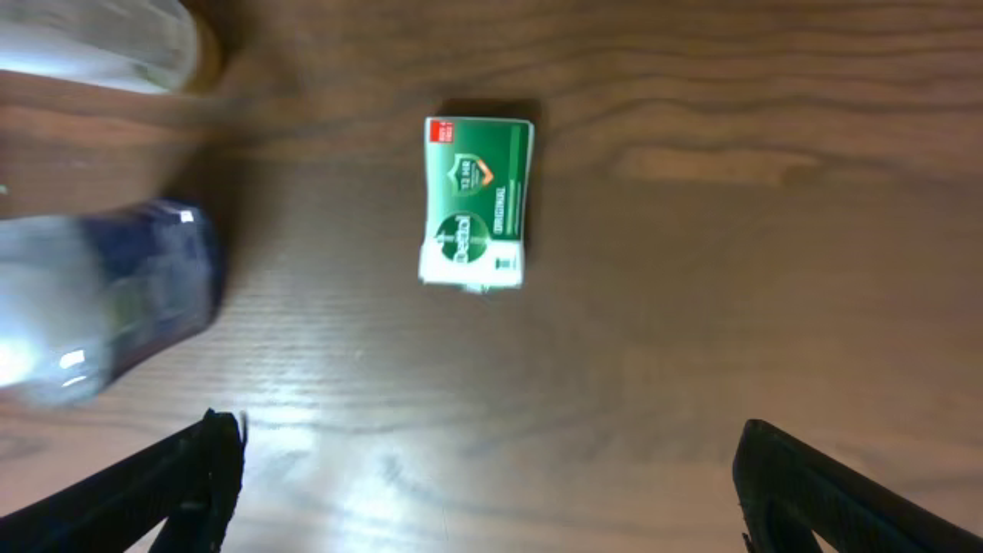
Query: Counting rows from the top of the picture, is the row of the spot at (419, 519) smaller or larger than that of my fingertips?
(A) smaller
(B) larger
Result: B
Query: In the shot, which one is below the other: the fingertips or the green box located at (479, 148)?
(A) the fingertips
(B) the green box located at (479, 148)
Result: A
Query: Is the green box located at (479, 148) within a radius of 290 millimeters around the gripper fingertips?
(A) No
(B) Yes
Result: B
